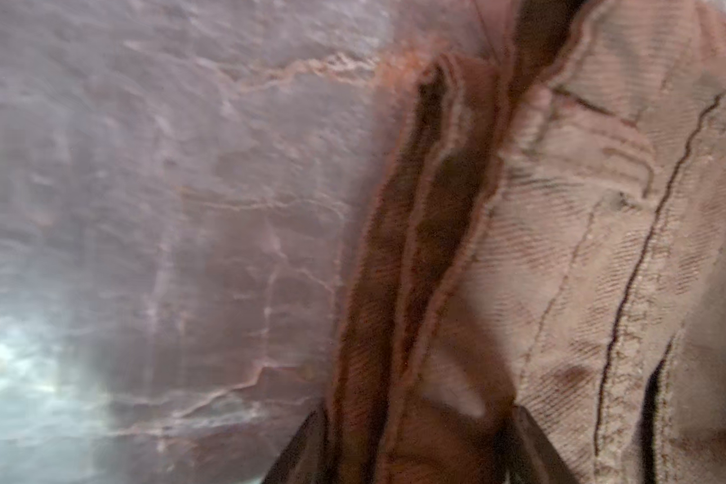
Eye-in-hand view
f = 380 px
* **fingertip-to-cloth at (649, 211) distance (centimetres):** 7.7
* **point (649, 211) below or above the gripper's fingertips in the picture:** above
